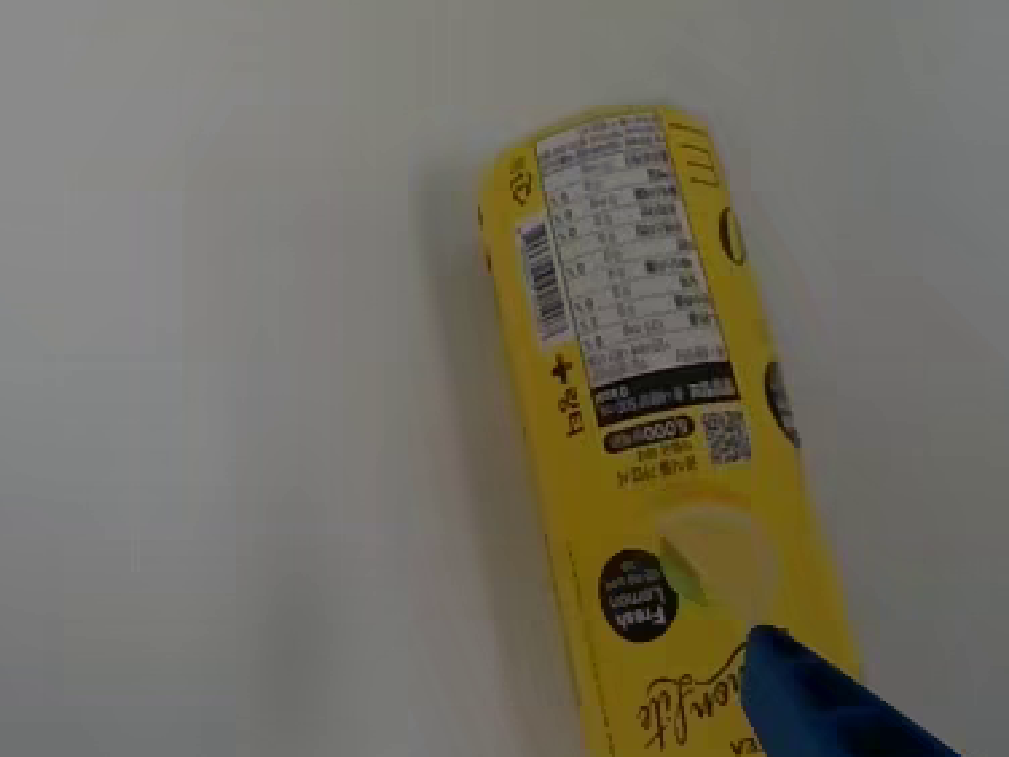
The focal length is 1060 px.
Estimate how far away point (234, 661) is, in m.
0.25
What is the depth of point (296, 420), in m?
0.28
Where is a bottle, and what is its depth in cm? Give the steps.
Location: (661, 436)
Endpoints: (560, 604), (826, 550)
Apparent size = √((826 - 560)² + (604 - 550)²) = 271 px
True size ≈ 5.9 cm
Depth = focal length · true size / apparent size = 1060 · 5.9 / 271 = 23.1 cm
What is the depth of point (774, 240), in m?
0.32
